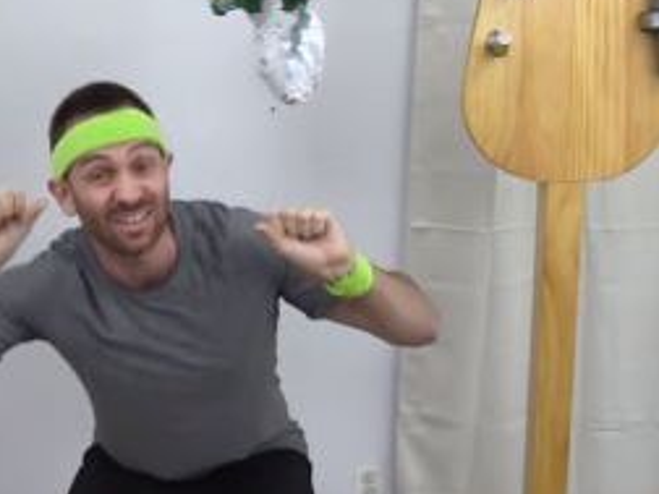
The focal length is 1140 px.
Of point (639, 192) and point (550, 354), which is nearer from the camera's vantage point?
point (550, 354)

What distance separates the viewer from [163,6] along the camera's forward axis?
1849mm

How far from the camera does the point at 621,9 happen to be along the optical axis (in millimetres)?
1517

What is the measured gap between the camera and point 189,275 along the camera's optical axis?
150 cm

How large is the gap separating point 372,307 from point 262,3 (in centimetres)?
42

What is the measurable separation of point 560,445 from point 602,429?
14.9 inches

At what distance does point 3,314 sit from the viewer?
4.86 feet

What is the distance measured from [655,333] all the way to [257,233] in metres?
0.78

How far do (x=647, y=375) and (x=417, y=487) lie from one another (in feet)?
1.39

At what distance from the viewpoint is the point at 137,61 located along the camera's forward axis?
1.86 metres

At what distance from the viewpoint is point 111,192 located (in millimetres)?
1384

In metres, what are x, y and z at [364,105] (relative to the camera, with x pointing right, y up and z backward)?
(0.06, 0.24, -1.94)

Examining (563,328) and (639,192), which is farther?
(639,192)

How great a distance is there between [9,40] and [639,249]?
42.5 inches

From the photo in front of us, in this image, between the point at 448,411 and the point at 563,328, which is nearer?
the point at 563,328

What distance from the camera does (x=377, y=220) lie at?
198cm

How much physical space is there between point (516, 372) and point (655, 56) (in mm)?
637

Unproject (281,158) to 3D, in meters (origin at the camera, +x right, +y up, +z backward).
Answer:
(-0.08, 0.15, -1.93)

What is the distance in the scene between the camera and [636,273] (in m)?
1.94

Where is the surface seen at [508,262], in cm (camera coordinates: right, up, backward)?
(28, -2, -192)

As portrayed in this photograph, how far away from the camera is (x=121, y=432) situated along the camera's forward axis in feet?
5.01
